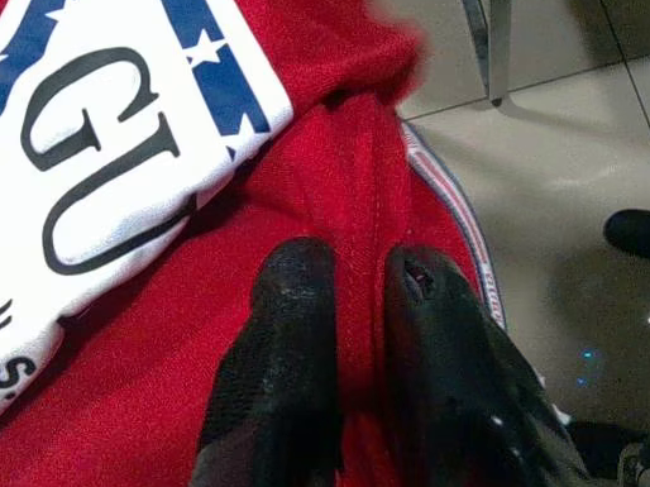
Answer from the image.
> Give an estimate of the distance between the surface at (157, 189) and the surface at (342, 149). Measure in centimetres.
My estimate is 4.0 centimetres.
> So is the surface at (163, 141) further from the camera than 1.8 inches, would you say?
Yes
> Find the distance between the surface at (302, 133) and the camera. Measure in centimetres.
Estimated at 11.0 centimetres.
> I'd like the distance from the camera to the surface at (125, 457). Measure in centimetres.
The depth is 10.6 centimetres.
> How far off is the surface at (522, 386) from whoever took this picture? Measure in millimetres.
Estimated at 65 millimetres.
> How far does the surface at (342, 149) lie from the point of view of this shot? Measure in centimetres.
11.2 centimetres.
